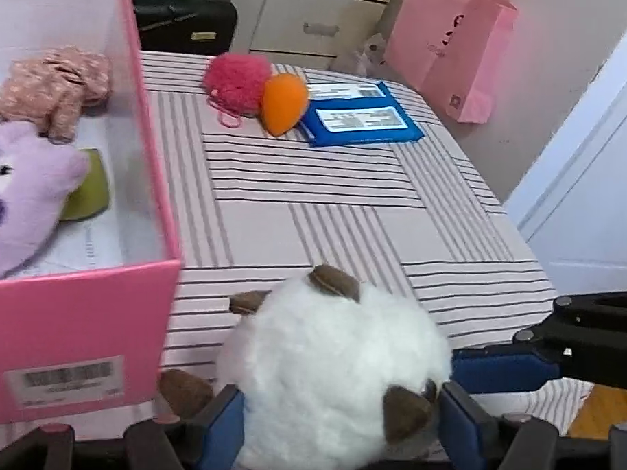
Prompt: Which should a helper touch first if told to work through the objects from left to right in this photo, the purple plush or the orange soft toy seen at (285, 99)?
Response: the purple plush

Prompt: To widen the gap between the orange soft toy and the purple plush by nudging only the purple plush, which side of the purple plush do you touch, left or right, in the camera's view?
Response: right

Prompt: For which would a laser rangefinder at the camera measure a longer light flight time: the orange soft toy or the purple plush?
Response: the orange soft toy

Prompt: Suppose one were moved onto the camera's line of sight to the other, both keeping their distances. Which of the purple plush or the orange soft toy would do the blocking?
Response: the purple plush

